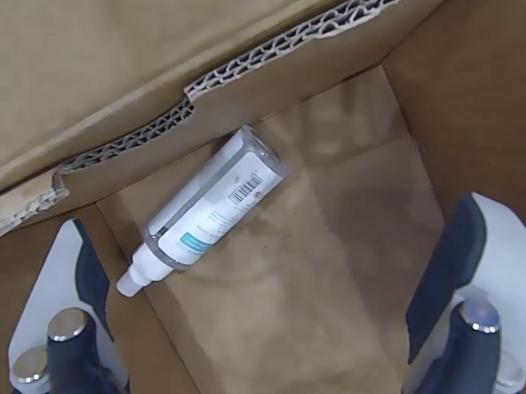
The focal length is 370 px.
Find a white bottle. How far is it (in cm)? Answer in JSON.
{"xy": [243, 170], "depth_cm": 20.8}
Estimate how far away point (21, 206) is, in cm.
11.2
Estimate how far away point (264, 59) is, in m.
0.093
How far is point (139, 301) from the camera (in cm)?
25.9
